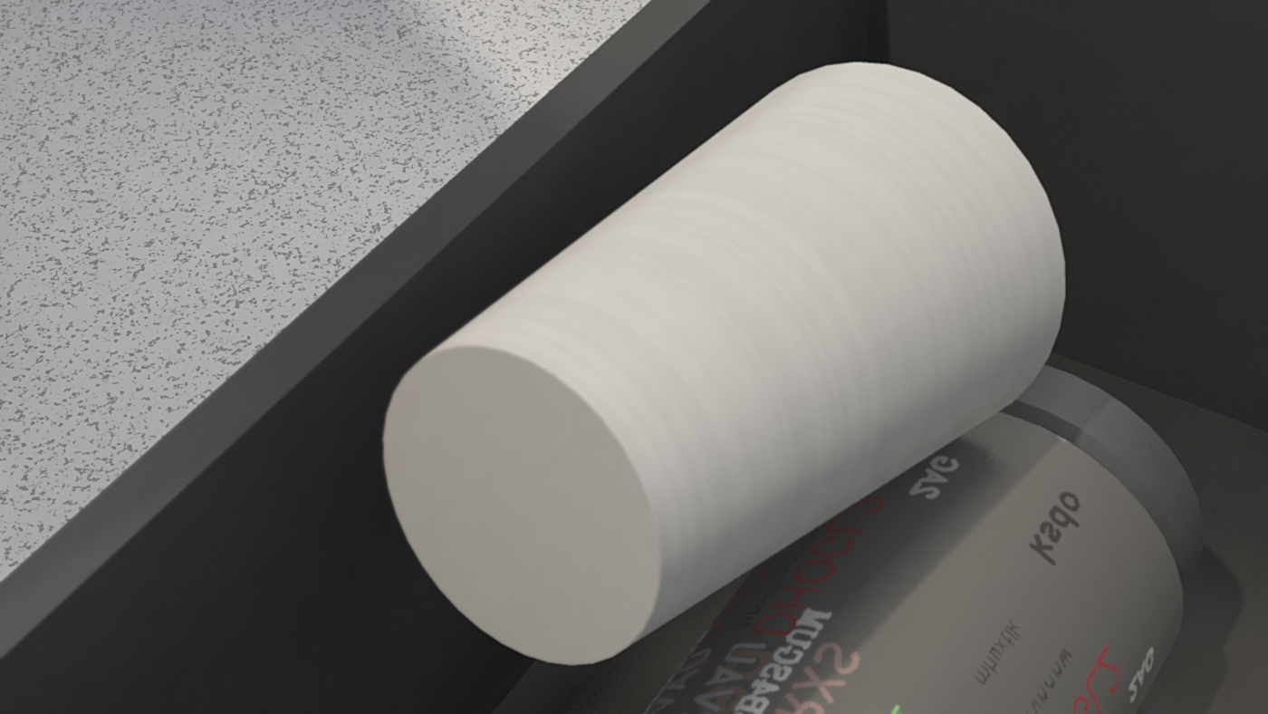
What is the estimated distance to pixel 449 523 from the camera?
0.264 metres

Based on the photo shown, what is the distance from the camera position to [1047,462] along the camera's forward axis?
1.073 feet

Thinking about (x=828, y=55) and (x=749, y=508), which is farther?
(x=828, y=55)

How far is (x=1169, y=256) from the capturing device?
41.2 cm

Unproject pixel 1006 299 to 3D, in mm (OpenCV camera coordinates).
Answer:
(58, -9, 296)

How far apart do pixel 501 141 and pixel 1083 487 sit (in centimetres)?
11.5

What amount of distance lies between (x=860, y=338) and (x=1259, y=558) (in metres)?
0.169

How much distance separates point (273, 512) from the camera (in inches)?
11.19

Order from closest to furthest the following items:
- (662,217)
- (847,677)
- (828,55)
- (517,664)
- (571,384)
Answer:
(571,384) < (662,217) < (847,677) < (517,664) < (828,55)

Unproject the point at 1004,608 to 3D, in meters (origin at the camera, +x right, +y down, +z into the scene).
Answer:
(0.060, 0.041, 0.307)

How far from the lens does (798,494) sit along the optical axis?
0.264m

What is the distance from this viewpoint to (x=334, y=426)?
29.0cm

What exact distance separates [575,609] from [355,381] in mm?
58

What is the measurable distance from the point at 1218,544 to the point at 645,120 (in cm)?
15.8

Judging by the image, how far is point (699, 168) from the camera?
28.8 cm

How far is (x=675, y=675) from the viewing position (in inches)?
12.47

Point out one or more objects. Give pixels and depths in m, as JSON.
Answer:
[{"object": "cup", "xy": [727, 361], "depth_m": 0.253}]

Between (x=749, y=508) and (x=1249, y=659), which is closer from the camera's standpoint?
(x=749, y=508)
